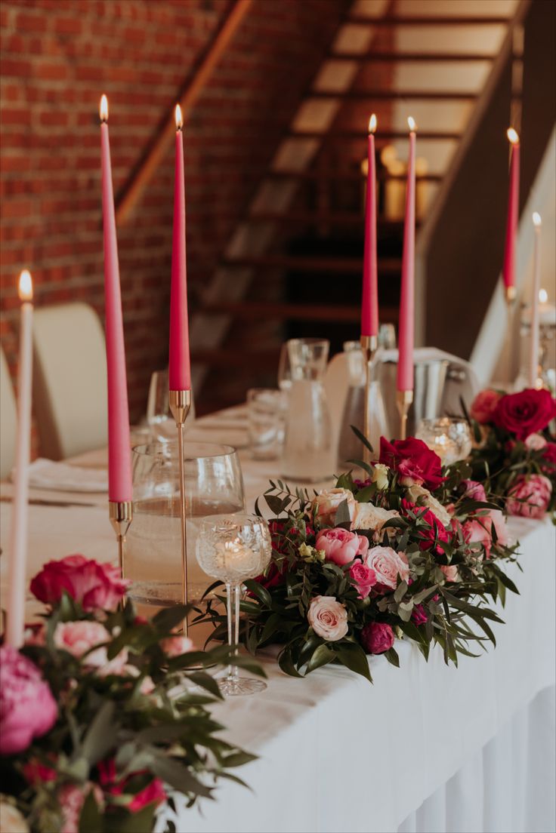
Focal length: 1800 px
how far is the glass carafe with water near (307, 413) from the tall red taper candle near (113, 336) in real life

approx. 81 cm

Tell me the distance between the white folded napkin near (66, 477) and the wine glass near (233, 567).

approx. 88 cm

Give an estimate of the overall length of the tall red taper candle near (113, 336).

approx. 31 cm

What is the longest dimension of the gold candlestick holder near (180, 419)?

approx. 20 cm

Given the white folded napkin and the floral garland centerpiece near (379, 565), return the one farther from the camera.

the white folded napkin

